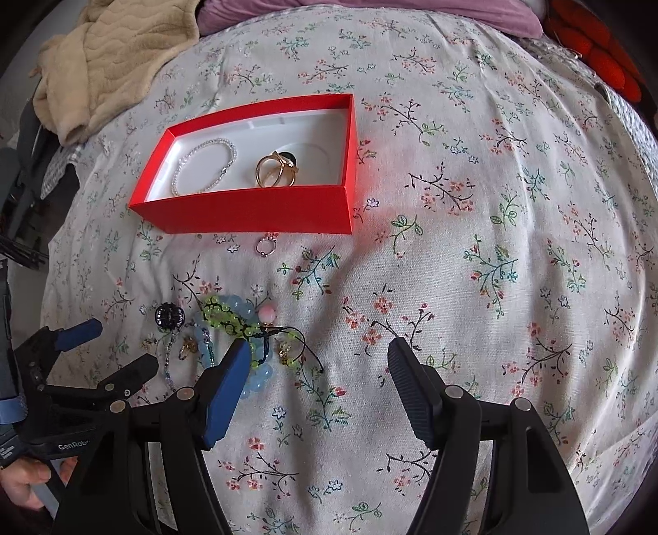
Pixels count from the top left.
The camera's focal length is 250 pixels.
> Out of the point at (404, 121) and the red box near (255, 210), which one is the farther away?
point at (404, 121)
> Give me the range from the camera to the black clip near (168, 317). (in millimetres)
181
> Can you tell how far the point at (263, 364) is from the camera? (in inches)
6.5
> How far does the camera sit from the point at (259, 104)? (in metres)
0.165
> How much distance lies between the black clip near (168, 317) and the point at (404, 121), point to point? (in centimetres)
27.1
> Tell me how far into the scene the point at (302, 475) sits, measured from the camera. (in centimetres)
13.0
